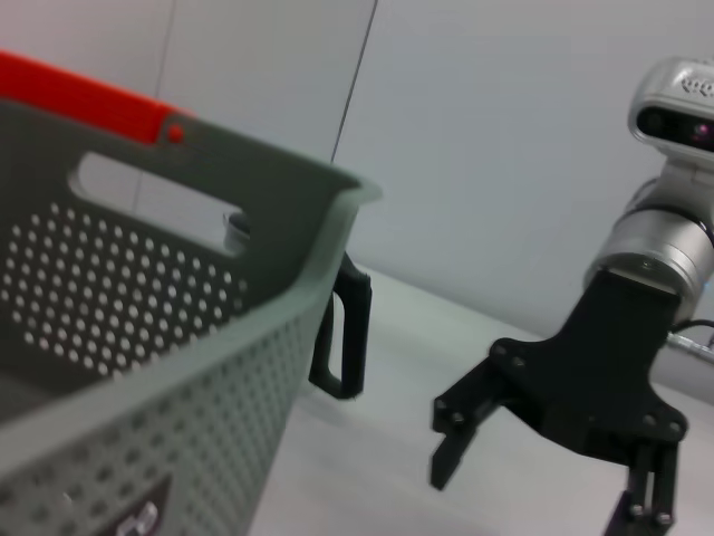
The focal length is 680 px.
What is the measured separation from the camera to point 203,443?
0.700 ft

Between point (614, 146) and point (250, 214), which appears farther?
point (614, 146)

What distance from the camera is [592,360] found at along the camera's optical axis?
0.345 meters

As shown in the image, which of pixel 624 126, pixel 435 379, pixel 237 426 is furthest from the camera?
pixel 624 126

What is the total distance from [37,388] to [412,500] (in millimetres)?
236

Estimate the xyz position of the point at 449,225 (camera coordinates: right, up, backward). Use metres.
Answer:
(0.129, 0.062, -0.884)

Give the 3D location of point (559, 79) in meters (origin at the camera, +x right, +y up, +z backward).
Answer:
(0.246, 0.227, -0.804)

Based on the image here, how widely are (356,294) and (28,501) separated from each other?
0.334 metres

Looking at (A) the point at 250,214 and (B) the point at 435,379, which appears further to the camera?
(B) the point at 435,379

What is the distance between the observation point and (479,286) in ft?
2.920

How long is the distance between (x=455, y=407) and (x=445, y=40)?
60.5 cm

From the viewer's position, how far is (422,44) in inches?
33.23

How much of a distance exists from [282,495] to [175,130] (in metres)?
0.214

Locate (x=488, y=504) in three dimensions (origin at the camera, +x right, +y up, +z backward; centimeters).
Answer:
(9.1, -15.3, -45.1)

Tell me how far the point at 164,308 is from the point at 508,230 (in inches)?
22.69

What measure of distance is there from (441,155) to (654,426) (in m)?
0.593

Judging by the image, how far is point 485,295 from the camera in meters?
0.890

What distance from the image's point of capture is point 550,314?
34.10 inches

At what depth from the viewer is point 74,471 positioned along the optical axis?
0.492ft

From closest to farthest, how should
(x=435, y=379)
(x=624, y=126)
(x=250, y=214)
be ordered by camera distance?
(x=250, y=214), (x=435, y=379), (x=624, y=126)

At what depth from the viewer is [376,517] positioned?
1.313 ft

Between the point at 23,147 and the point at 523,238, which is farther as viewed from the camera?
the point at 523,238

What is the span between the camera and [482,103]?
2.746 feet
